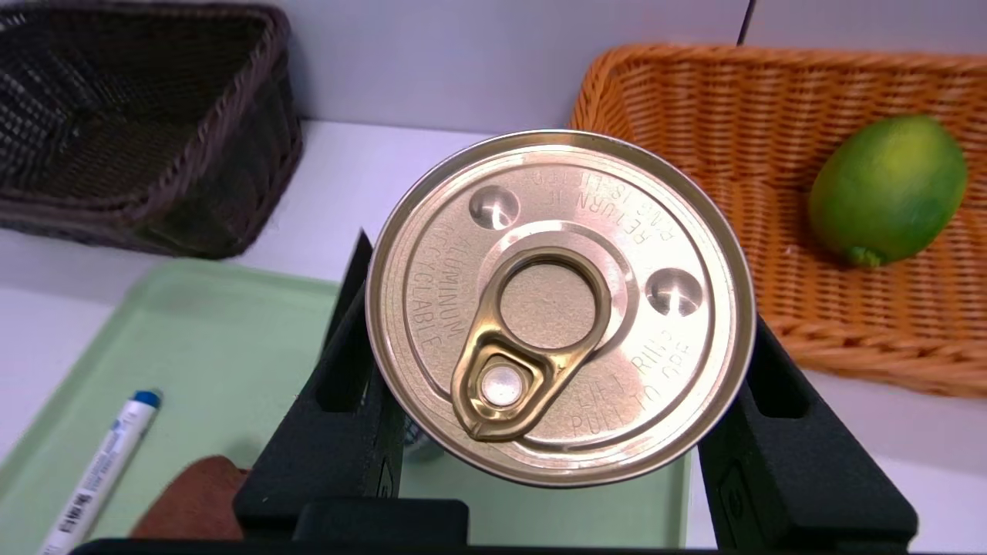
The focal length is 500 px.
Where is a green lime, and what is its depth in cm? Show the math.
Position in the image: (887, 190)
Edge pixels: (842, 144), (935, 238)
Span in the image = √((935 - 842)² + (238 - 144)²) = 132 px
True span ≈ 6.6 cm
Depth = focal length · true span / span in the image = 500 · 6.6 / 132 = 25.0 cm
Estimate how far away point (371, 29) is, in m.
0.36
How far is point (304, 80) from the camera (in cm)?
41.4
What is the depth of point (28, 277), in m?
0.39
